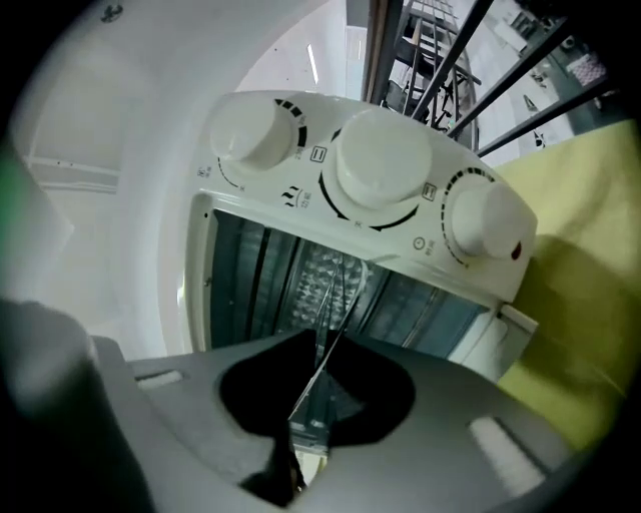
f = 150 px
What's the length of the vector from the surface at (191, 274) to the surface at (213, 176)?
A) 155 mm
B) 337 mm
C) 730 mm
D) 72 mm
D)
What's the depth to the surface at (301, 315)?
A) 1023 mm
B) 615 mm
C) 370 mm
D) 222 mm
C)
Which is the far one, the surface at (191, 274) or the surface at (213, 176)?
A) the surface at (191, 274)
B) the surface at (213, 176)
A)
